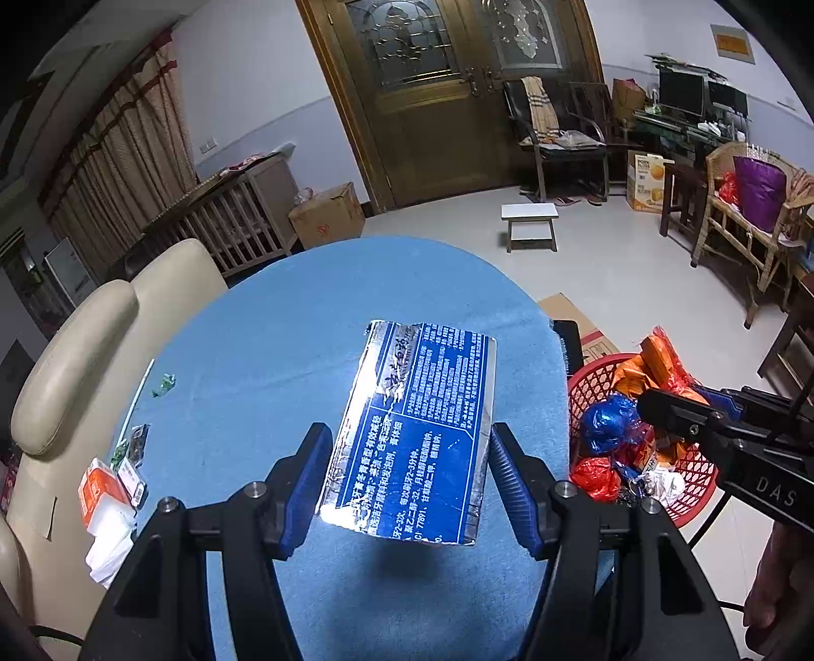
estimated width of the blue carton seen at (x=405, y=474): 2 inches
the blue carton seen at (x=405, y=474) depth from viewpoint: 4 inches
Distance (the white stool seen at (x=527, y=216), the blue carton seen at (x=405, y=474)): 62 inches
